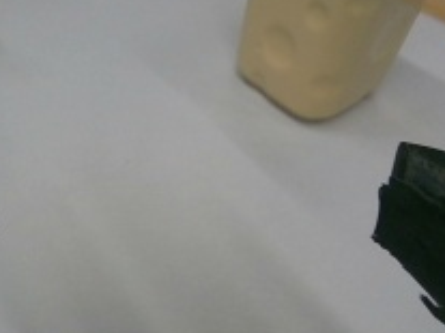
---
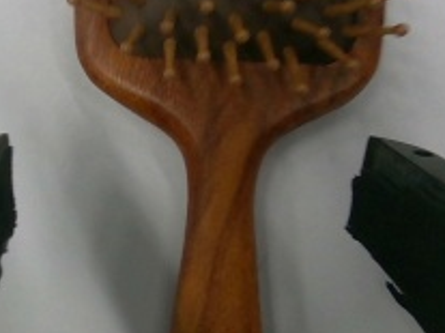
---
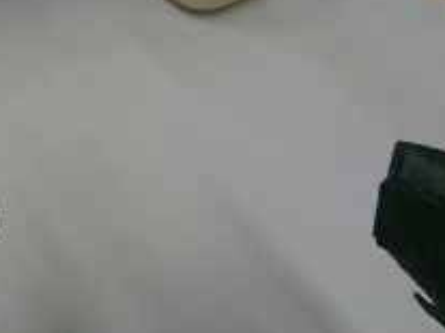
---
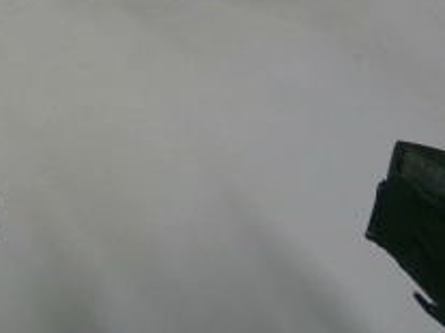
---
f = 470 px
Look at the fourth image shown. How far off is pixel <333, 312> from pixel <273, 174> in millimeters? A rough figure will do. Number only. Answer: 63
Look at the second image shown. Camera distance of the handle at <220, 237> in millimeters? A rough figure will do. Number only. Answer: 124
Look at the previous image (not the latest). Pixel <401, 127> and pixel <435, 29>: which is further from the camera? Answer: pixel <435, 29>
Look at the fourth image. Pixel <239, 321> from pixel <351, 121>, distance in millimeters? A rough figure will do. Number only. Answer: 127
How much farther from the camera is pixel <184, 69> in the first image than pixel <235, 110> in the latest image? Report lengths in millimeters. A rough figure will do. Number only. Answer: 101
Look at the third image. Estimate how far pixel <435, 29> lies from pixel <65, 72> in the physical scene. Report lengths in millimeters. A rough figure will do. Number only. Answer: 267
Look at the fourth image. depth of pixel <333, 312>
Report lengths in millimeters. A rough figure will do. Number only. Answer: 188
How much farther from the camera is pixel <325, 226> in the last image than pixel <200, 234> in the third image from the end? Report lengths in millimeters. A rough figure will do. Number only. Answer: 87
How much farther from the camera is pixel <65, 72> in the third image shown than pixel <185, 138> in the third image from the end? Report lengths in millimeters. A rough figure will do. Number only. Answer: 120
